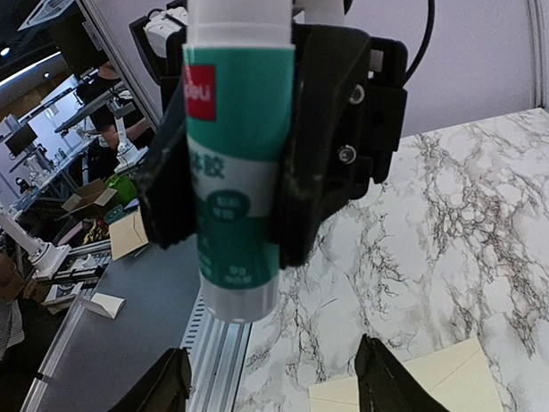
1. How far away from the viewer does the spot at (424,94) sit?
65.5 cm.
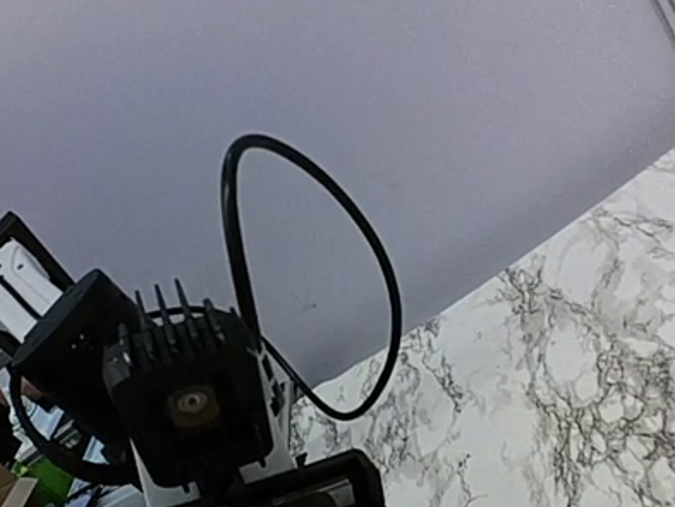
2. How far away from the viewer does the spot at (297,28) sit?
65.3 cm.
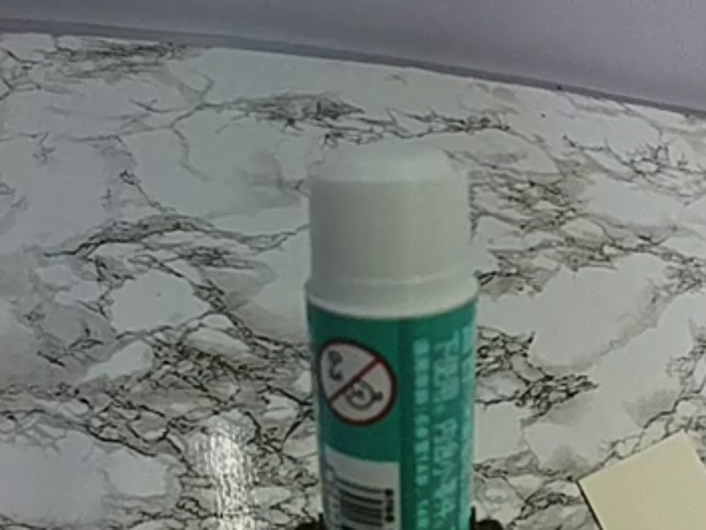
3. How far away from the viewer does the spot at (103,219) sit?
40.1 cm.
